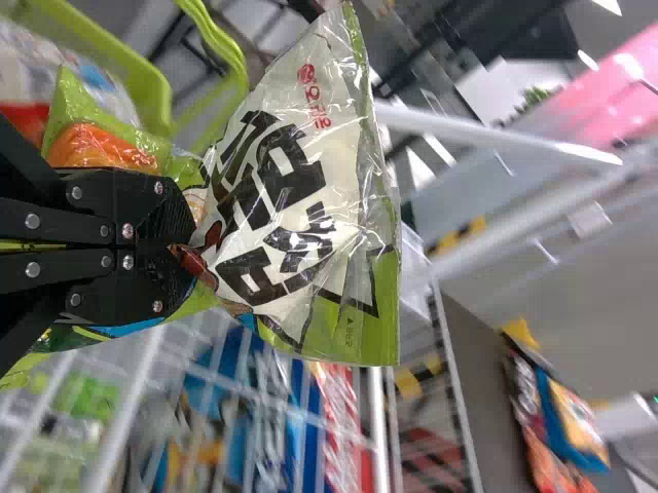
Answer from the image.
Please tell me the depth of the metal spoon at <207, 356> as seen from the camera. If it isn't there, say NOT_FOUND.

NOT_FOUND

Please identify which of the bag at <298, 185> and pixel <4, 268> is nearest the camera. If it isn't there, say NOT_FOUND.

Between the bag at <298, 185> and pixel <4, 268>, the lens is nearest to pixel <4, 268>.

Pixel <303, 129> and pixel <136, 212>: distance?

As the crow flies, pixel <303, 129> to pixel <136, 212> is 6.7 cm.

